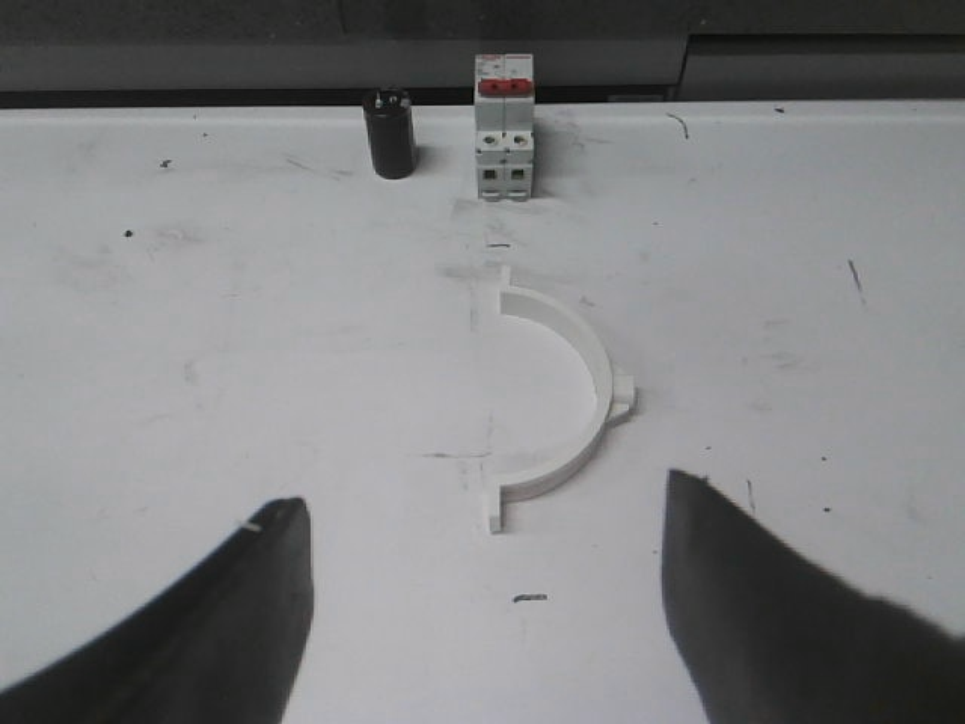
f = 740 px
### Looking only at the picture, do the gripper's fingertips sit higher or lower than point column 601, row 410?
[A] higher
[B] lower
B

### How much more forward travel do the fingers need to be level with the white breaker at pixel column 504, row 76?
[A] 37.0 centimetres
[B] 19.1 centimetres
A

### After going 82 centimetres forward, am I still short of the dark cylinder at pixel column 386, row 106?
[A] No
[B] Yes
A

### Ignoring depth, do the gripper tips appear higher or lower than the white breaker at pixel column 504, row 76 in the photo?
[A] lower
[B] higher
A

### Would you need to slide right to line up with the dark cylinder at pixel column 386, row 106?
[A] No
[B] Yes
A

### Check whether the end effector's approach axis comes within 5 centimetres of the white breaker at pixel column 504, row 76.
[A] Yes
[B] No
B

